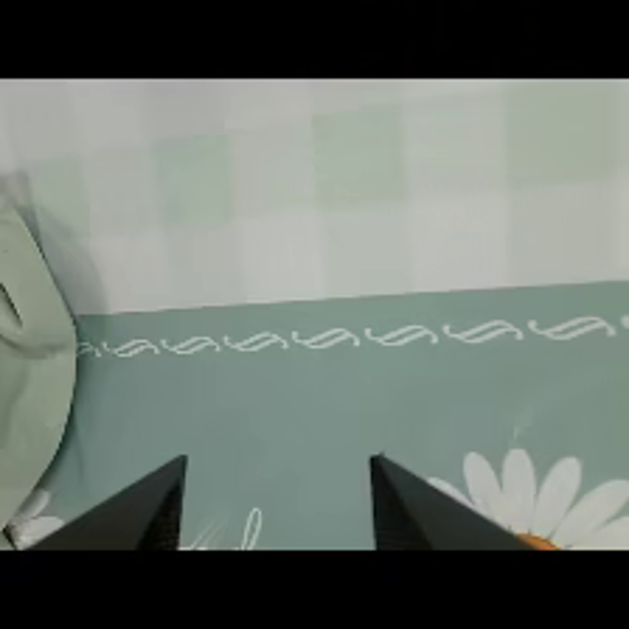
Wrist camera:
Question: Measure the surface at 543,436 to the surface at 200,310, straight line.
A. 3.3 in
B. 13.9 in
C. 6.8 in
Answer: C

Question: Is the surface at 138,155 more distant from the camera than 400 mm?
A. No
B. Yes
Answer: A

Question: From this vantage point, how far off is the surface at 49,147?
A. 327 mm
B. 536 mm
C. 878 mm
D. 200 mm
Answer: A

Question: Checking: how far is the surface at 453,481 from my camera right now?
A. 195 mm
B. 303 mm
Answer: B

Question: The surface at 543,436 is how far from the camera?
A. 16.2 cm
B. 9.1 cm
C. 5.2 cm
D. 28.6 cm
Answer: D

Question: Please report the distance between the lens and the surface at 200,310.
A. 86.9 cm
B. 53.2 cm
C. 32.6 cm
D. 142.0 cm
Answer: C

